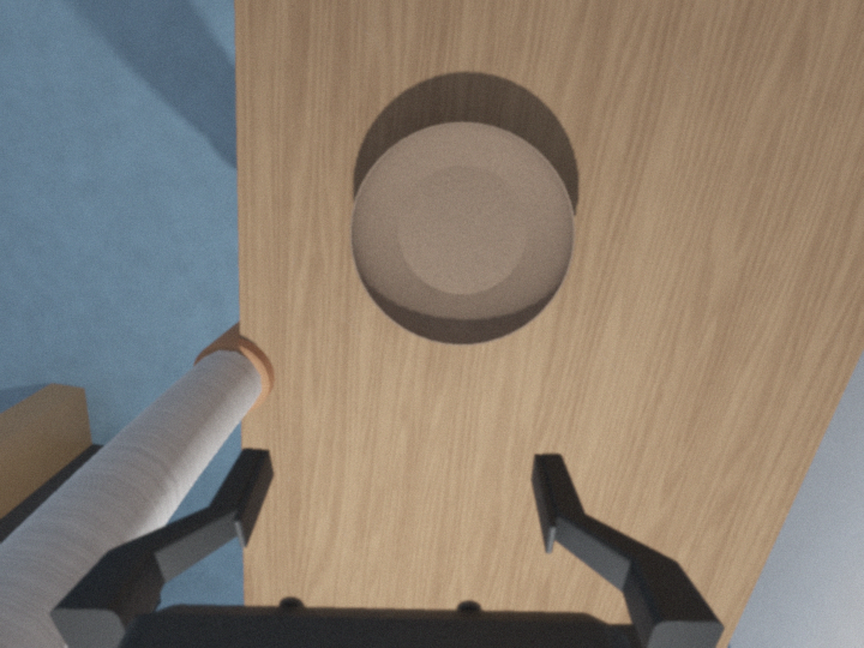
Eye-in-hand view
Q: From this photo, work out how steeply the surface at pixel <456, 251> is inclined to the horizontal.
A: 0 deg.
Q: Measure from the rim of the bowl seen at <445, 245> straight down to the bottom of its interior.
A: 49 mm.
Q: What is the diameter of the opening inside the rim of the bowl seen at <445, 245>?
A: 204 mm.
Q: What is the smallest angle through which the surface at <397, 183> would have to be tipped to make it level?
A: 40 deg.
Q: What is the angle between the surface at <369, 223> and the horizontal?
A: 51 deg.
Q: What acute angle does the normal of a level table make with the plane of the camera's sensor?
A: 69 deg.
